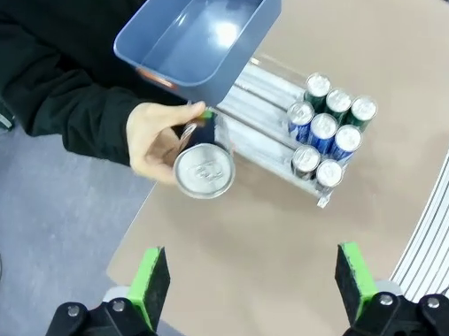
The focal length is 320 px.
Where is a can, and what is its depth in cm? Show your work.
Location: (323, 126)
Edge pixels: (311, 129), (333, 137)
Size in pixels = √((333 − 311)² + (137 − 129)²) = 23 px
Actual size ≈ 4.6 cm
Distance from the camera = focal length × actual size ÷ size in pixels = 320 × 4.6 ÷ 23 = 64.0 cm
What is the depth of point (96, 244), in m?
1.635
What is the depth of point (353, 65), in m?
0.780
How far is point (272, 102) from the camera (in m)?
0.775
